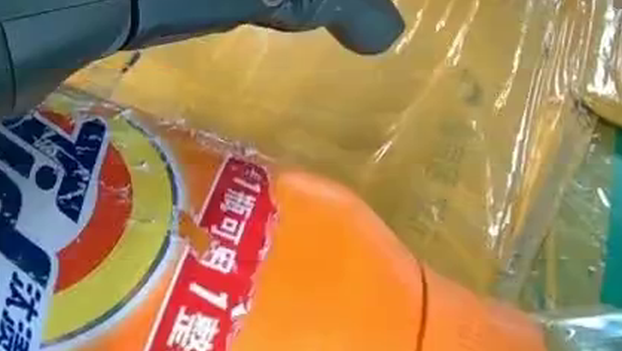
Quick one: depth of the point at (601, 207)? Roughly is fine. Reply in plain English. The distance from the camera to the point at (601, 207) comes out to 188 millimeters.
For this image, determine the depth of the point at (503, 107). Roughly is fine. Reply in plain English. The z-distance from the camera to the point at (503, 107) is 200 millimeters.
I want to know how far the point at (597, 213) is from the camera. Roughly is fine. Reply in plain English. Relative to the camera, the point at (597, 213) sits at a depth of 186 millimeters.
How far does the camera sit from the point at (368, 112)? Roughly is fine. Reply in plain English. The point at (368, 112) has a depth from the camera of 188 millimeters.
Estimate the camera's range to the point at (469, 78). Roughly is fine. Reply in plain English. Seen from the camera, the point at (469, 78) lies at a depth of 205 millimeters.
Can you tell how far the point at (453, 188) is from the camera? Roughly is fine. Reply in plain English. The point at (453, 188) appears at a camera distance of 179 millimeters.
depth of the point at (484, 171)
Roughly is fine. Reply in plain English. The distance from the camera to the point at (484, 171) comes out to 184 millimeters.
